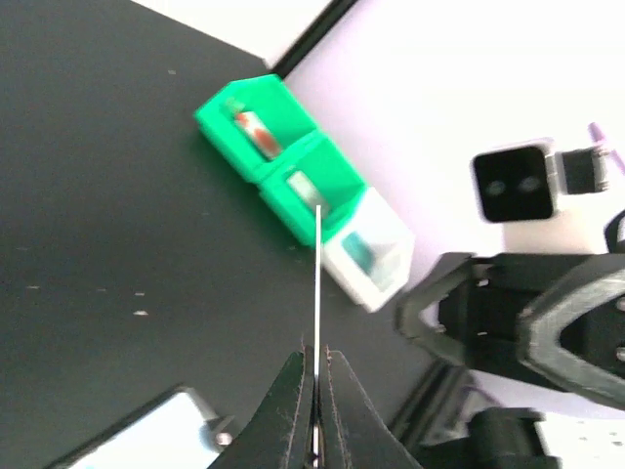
The z-distance from the camera to point (515, 205) is 0.207 m.
In camera coordinates, point (18, 320) has a depth of 0.256 m.
In this image, the depth of point (230, 455) is roughly 0.051 m.
Of point (183, 325) and point (508, 201), the one with the larger depth is point (183, 325).
